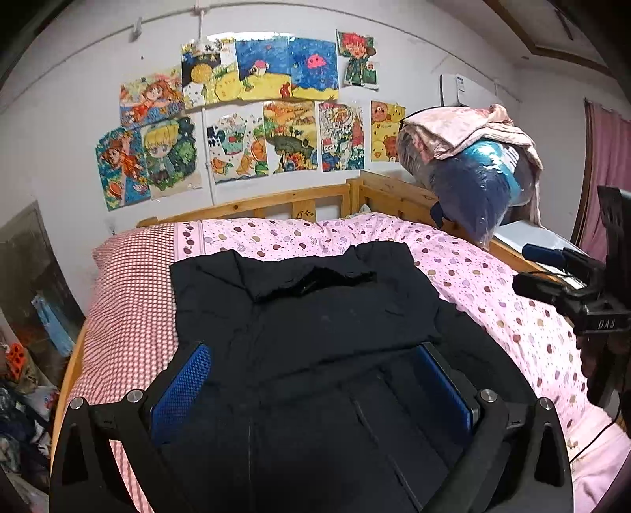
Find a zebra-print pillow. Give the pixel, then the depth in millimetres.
Zebra-print pillow not visible.
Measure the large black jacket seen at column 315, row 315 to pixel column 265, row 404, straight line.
137mm.
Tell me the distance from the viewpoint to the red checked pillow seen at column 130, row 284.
368mm.
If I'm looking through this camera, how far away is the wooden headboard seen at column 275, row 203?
1058mm.
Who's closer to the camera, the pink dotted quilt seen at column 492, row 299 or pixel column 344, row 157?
The pink dotted quilt seen at column 492, row 299.
